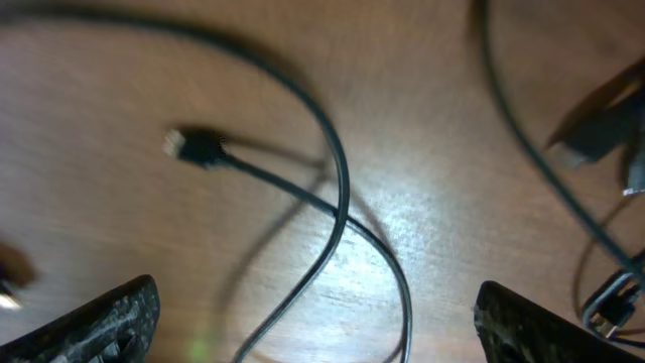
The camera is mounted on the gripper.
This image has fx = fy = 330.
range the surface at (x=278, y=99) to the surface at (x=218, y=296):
143 mm
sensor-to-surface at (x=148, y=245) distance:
201 mm
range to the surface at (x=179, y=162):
178 mm
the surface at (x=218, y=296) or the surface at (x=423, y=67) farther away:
The surface at (x=218, y=296)
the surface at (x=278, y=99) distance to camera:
168 mm
